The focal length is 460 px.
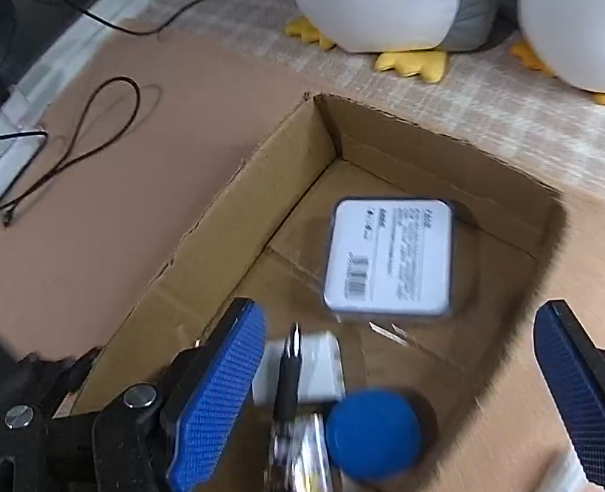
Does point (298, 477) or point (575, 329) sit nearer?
point (575, 329)

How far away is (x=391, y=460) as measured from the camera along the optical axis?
21.3 cm

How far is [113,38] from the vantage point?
49.7cm

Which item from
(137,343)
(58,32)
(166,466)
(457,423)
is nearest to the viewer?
(166,466)

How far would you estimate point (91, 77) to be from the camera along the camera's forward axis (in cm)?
47.1

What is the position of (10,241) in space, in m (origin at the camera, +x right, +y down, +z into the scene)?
(-0.306, 0.006, 0.404)

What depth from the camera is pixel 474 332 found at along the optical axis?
0.23m

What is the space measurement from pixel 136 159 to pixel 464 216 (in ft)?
0.92

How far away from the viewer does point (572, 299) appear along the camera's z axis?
22.9 centimetres

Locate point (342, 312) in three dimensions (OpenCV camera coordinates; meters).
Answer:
(0.021, 0.035, 0.244)

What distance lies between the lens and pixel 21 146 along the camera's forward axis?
0.43 metres

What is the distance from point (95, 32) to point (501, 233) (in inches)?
21.06

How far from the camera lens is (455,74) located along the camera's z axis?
32.1 cm

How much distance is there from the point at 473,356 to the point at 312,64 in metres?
0.27

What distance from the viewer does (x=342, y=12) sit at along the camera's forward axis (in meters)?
0.31

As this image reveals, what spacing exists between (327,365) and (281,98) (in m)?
0.22

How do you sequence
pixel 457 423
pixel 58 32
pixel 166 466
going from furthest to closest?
pixel 58 32 > pixel 457 423 > pixel 166 466

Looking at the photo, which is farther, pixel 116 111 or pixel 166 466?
pixel 116 111

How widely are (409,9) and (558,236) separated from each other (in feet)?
0.64

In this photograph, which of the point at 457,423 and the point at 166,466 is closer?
the point at 166,466

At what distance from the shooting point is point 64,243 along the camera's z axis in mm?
374

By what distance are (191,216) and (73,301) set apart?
129 millimetres

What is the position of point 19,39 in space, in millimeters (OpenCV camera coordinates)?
(-378, -238, 460)
